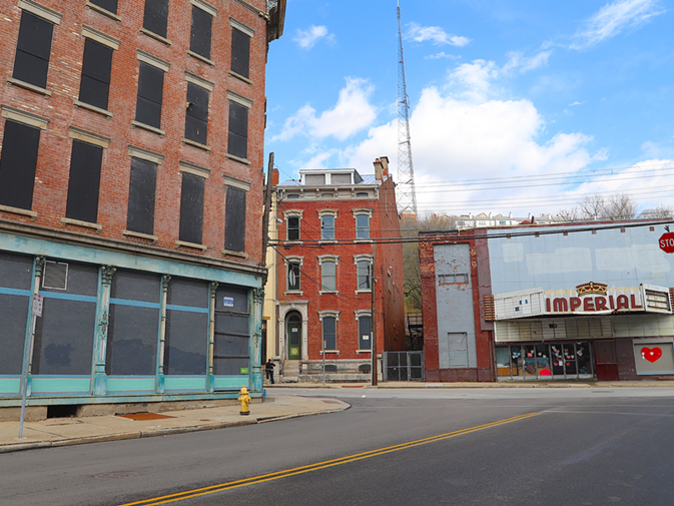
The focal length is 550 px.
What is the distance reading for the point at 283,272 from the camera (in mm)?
40431

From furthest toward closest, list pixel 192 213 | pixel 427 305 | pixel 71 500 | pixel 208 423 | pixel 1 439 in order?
pixel 427 305 → pixel 192 213 → pixel 208 423 → pixel 1 439 → pixel 71 500

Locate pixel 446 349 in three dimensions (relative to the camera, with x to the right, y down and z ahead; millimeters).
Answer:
(7489, 6598, 37484)

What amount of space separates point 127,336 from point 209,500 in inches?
469

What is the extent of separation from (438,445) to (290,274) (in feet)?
102

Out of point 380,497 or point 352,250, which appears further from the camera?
point 352,250

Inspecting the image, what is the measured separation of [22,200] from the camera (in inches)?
594

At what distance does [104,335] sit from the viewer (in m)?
16.2

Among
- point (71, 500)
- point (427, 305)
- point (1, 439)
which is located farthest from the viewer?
point (427, 305)

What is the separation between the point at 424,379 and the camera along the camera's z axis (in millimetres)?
37875

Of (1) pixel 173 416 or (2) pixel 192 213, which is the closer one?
(1) pixel 173 416

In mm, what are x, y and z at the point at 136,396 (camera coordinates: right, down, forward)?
(-6224, 4450, 16875)

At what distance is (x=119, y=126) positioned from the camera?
58.5 ft

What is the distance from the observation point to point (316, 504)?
5994 millimetres

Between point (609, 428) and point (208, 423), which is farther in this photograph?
point (208, 423)

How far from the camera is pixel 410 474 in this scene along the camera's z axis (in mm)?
7514

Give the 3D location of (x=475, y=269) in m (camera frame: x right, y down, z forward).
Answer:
(9.51, 1.10, 37.60)

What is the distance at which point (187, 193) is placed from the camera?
1954 centimetres

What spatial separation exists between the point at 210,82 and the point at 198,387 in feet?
37.2

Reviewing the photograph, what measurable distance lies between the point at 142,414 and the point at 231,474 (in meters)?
10.1

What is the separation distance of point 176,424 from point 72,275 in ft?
17.7

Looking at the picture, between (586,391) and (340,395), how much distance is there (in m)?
12.0

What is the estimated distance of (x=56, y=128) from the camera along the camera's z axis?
16166mm
